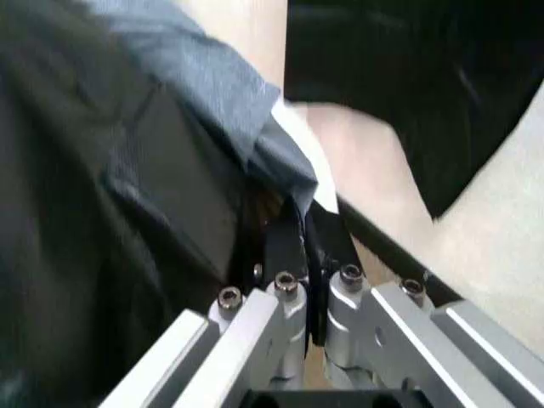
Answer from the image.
Along the camera's viewing axis, the spot at pixel [414, 271] is 51.6 cm out.
The real-world distance between the spot at pixel [433, 287] and the spot at pixel [257, 59] is approximately 46.0 cm.
The distance between the lens and the spot at pixel [433, 287] is 49.7 cm.
The depth of the spot at pixel [257, 59] is 53.5 cm.
